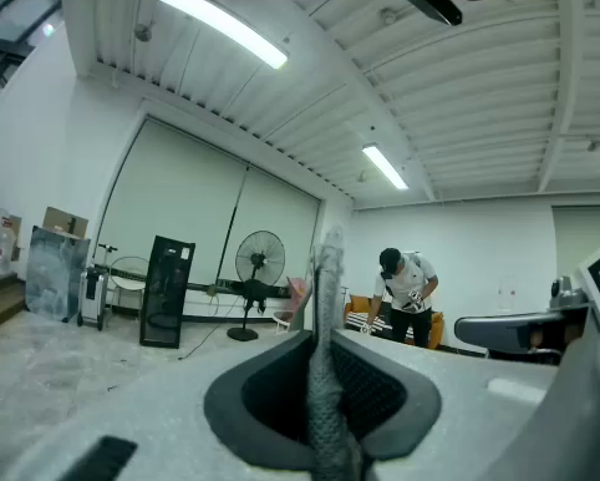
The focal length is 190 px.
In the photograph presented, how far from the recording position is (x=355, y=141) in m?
2.44

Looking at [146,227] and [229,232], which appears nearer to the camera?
[146,227]

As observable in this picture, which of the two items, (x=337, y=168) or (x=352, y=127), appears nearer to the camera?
(x=352, y=127)

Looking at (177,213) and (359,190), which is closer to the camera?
(177,213)

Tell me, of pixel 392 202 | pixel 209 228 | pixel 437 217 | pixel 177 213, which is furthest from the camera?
pixel 392 202

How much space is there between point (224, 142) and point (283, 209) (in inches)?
61.76

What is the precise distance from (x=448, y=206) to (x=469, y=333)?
4.01m

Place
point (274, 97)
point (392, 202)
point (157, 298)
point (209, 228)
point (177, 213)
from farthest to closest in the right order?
point (392, 202) > point (209, 228) > point (177, 213) > point (274, 97) > point (157, 298)

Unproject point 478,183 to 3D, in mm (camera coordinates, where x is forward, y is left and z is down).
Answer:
(2356, -3082, -986)

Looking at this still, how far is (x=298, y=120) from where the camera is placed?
228.6cm

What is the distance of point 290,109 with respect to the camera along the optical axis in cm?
211.7

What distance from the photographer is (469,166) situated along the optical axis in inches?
81.86

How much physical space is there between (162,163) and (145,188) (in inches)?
16.82

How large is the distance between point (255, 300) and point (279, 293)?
2.520ft

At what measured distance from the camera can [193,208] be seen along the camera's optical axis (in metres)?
2.58

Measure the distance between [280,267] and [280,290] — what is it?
1.12 m

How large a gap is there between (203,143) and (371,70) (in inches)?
99.28

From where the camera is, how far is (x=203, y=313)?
2.46m

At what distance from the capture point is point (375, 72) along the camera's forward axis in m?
1.35

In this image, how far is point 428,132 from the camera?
6.027 ft

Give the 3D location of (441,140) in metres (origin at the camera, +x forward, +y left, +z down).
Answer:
(1.863, -1.816, -1.312)

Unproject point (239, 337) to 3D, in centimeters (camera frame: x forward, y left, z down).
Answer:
(221.4, 78.4, 123.3)

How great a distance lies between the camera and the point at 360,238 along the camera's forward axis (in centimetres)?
429.9
